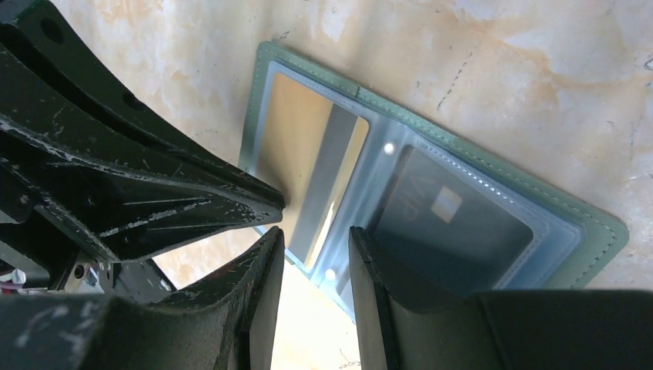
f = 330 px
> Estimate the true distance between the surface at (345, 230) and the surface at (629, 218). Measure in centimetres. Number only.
10.0
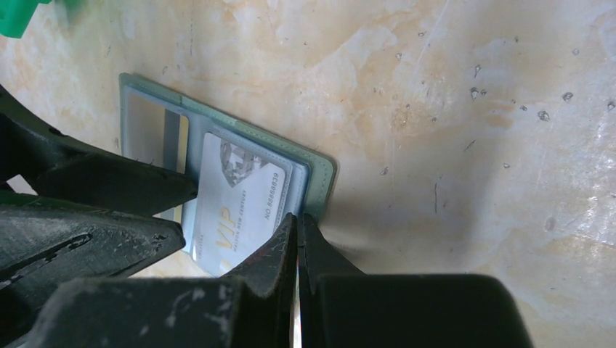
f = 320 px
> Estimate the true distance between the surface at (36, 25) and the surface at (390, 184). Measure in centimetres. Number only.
31.6
